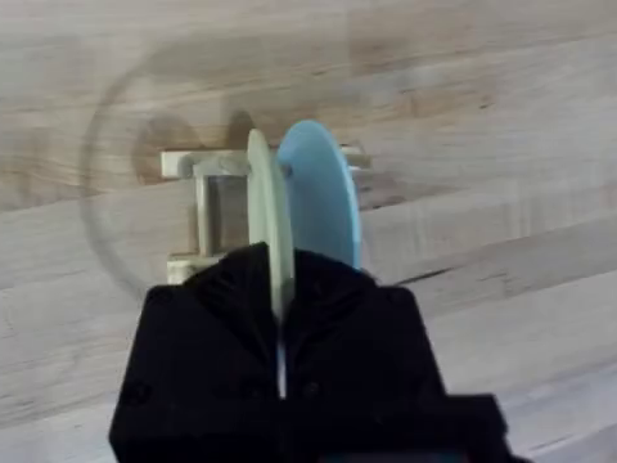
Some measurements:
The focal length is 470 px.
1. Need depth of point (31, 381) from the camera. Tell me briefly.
Maybe 0.291 m.
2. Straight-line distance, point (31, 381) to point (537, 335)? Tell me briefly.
Roughly 0.374 m.
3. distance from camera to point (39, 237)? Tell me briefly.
Around 0.278 m.
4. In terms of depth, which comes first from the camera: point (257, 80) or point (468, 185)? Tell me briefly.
Closer: point (257, 80)
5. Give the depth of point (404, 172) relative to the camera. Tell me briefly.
Somewhere near 0.335 m.
